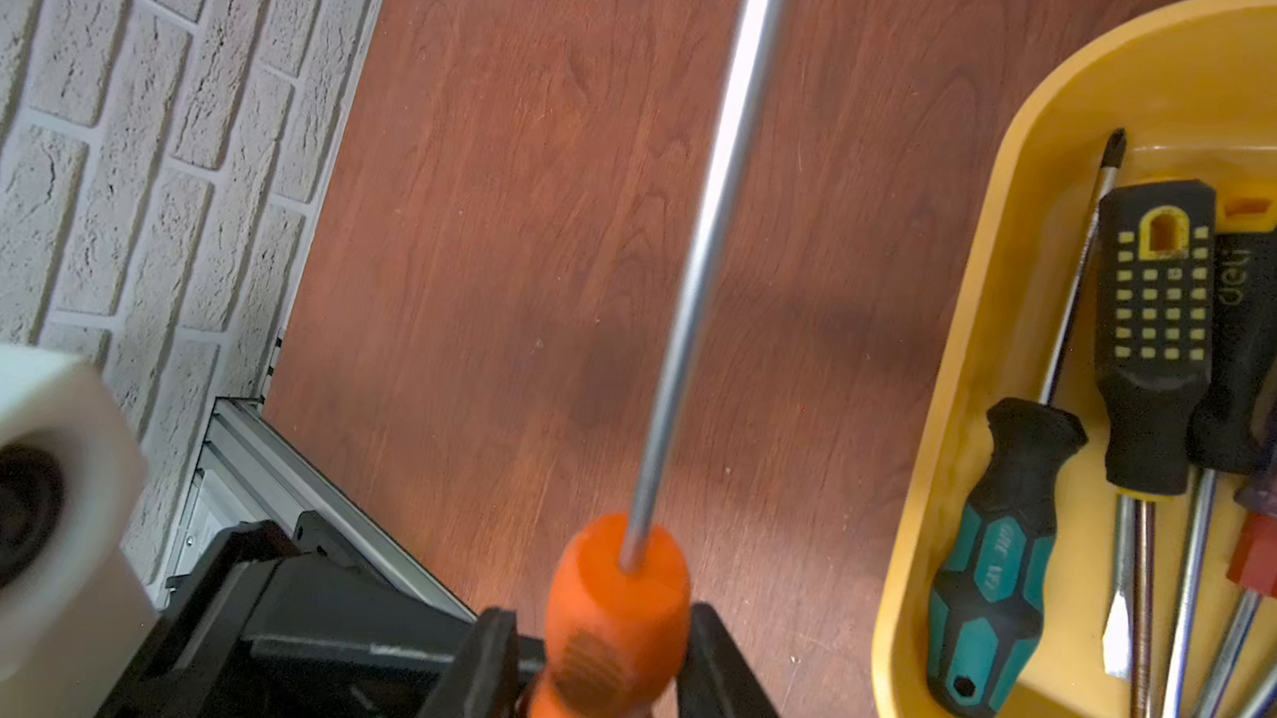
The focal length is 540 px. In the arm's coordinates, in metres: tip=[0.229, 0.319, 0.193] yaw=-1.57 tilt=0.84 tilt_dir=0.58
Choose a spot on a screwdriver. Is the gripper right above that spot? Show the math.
Screwdriver: pixel (987, 586)
Going straight down, the gripper lands at: (605, 641)
Error right in the image ≈ 0.063 m
Error up in the image ≈ -0.011 m (measured in the arm's xy plane; from this camera angle, the point appears above the landing spot)
Image right, in the arm's axes = (cos(yaw), sin(yaw)) = (cos(-1.57), sin(-1.57)) = (0.001, -1.000)
Image up, in the arm's axes = (-sin(yaw), cos(yaw)) = (1.000, 0.001)
Move = error right · image right + error up · image up = 0.063 · (0.001, -1.000) + (-0.011) · (1.000, 0.001) = (-0.011, -0.063) m
New position = tip + move = (0.229, 0.319) + (-0.011, -0.063) = (0.218, 0.256) m
Length of the move = √((-0.011)² + (-0.063)²) = 0.064 m
Lined up (within 0.02 m)? 0.064 ≥ 0.02, so no
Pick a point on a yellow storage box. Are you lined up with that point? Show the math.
Yellow storage box: pixel (1217, 87)
Going straight down, the gripper lands at: (605, 641)
Error right in the image ≈ 0.142 m
Error up in the image ≈ 0.140 m
Image right, in the arm's axes = (cos(yaw), sin(yaw)) = (cos(-1.57), sin(-1.57)) = (0.001, -1.000)
Image up, in the arm's axes = (-sin(yaw), cos(yaw)) = (1.000, 0.001)
Move = error right · image right + error up · image up = 0.142 · (0.001, -1.000) + 0.140 · (1.000, 0.001) = (0.140, -0.142) m
New position = tip + move = (0.229, 0.319) + (0.140, -0.142) = (0.369, 0.177) m
Length of the move = √(0.140² + (-0.142)²) = 0.199 m
Lined up (within 0.02 m)? 0.199 ≥ 0.02, so no
